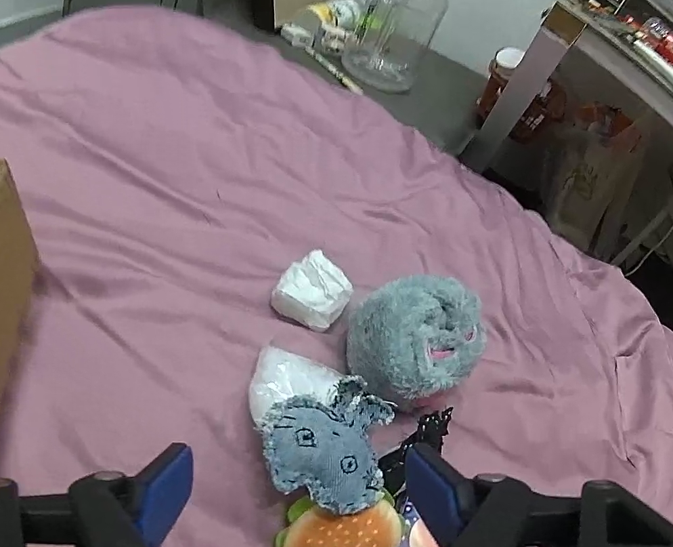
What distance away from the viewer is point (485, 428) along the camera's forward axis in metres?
0.337

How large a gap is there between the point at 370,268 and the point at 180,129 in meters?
0.213

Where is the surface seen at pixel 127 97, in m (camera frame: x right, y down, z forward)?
(-0.198, -0.177, 0.441)

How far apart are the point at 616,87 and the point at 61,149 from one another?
85.8 cm

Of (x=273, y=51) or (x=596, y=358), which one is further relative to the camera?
(x=273, y=51)

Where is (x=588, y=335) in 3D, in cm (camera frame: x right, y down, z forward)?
(24.9, 5.5, 45.1)

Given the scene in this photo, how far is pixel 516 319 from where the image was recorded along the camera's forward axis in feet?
1.386

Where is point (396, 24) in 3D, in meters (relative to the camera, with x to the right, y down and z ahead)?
(0.091, -0.366, 0.671)

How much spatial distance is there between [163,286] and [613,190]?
0.779m

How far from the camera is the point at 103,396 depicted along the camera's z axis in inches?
9.85

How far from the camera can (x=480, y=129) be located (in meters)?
0.767

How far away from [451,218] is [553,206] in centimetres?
49.0

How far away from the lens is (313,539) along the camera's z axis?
21.3 cm

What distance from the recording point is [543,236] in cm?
51.6

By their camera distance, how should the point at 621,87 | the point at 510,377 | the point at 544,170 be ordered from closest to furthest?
the point at 510,377, the point at 621,87, the point at 544,170

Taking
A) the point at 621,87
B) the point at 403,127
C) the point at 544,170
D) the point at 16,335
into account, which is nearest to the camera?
the point at 16,335

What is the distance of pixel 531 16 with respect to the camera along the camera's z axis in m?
0.859

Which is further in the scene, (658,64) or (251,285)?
(658,64)

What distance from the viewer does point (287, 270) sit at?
335 millimetres

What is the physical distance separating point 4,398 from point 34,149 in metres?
0.230

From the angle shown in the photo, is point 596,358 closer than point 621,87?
Yes

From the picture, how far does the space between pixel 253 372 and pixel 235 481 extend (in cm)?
7.0

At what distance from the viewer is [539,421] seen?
0.362 m
